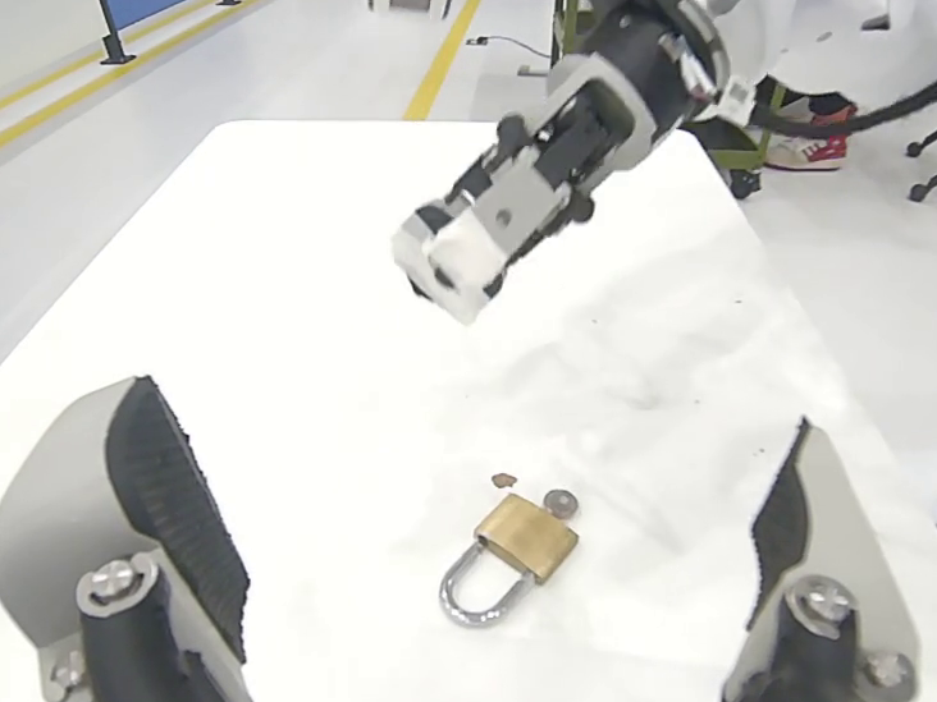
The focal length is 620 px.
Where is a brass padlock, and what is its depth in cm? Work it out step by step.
Position in the image: (534, 538)
Edges: (479, 526), (540, 583)
Size in pixels = √((540 - 479)² + (583 - 526)²) = 83 px
Real size ≈ 4.2 cm
Distance from the camera = focal length × real size / size in pixels = 620 × 4.2 / 83 = 31.4 cm
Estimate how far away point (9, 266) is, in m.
1.721
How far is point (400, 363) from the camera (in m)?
0.425
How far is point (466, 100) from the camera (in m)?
2.783
